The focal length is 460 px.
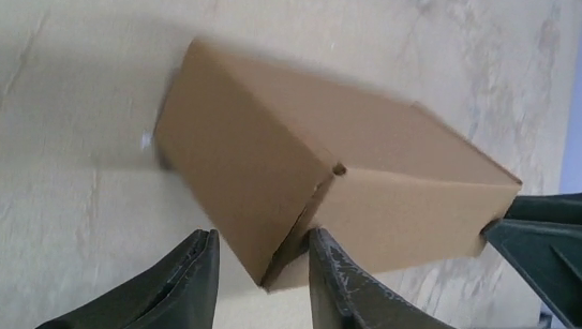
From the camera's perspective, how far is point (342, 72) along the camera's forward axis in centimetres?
29.8

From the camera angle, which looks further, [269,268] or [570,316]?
[570,316]

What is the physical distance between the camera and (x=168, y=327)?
0.273 ft

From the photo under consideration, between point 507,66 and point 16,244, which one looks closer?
point 16,244

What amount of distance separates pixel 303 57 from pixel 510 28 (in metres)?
0.329

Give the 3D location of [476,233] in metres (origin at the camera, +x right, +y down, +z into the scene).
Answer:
(0.101, 0.037, 0.252)

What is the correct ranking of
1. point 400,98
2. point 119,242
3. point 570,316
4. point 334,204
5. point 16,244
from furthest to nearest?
point 400,98 > point 570,316 > point 119,242 > point 16,244 > point 334,204

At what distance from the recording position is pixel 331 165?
0.141m

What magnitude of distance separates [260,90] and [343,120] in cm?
4.0

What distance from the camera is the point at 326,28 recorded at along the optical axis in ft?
0.926

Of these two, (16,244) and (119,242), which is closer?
(16,244)

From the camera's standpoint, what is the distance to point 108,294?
3.55 inches

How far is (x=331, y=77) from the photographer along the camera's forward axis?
0.957 feet

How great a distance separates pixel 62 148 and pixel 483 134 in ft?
1.352

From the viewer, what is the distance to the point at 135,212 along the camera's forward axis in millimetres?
206

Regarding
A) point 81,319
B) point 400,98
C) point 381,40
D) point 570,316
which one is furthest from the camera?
point 400,98

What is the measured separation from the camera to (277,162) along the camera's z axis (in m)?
0.153

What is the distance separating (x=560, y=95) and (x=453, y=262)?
1.158 feet

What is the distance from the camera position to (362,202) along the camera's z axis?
0.511ft

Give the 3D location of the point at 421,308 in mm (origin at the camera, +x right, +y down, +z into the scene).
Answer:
(119, 130, 420)

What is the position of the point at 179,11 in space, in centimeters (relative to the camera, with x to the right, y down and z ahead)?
(-5.1, -7.0, 21.0)

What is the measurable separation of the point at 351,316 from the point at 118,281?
0.155 meters

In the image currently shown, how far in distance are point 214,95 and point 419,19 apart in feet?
0.781
